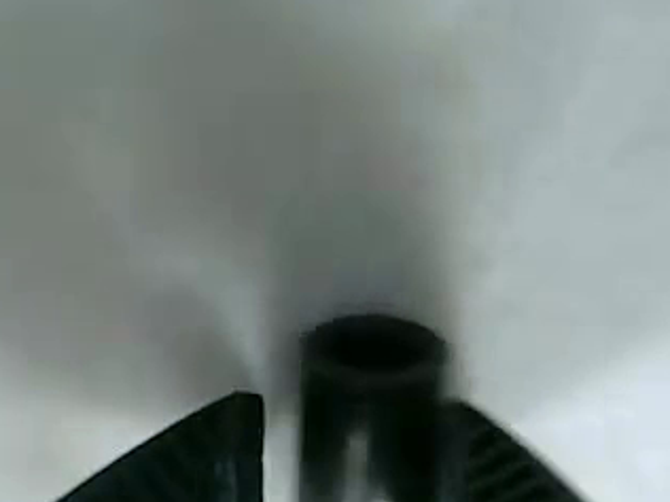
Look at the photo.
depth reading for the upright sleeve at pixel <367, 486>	11.3 cm.
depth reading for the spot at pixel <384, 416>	11.0 cm.
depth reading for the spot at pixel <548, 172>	11.3 cm.
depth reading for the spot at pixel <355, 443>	11.2 cm.
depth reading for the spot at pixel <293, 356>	11.8 cm.
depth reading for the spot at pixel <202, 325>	11.6 cm.
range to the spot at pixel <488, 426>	11.7 cm.
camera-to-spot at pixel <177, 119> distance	10.7 cm.
